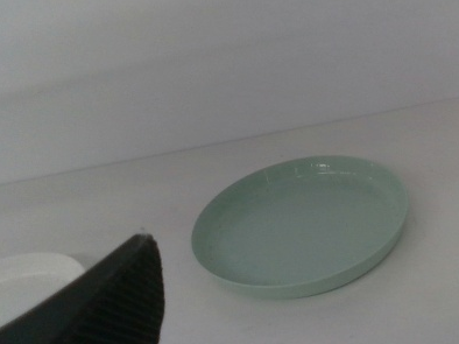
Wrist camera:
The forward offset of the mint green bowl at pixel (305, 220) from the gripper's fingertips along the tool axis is 30 centimetres.
